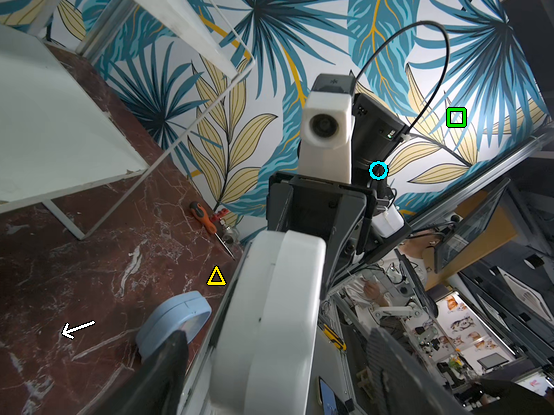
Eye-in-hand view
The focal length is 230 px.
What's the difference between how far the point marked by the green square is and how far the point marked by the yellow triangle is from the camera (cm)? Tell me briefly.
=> That's about 9.1 cm.
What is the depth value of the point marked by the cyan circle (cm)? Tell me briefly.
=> Somewhere near 28.2 cm.
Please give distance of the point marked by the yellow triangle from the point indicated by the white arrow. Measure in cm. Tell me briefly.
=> About 32.1 cm apart.
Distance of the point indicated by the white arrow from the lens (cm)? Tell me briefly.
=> About 28.0 cm.
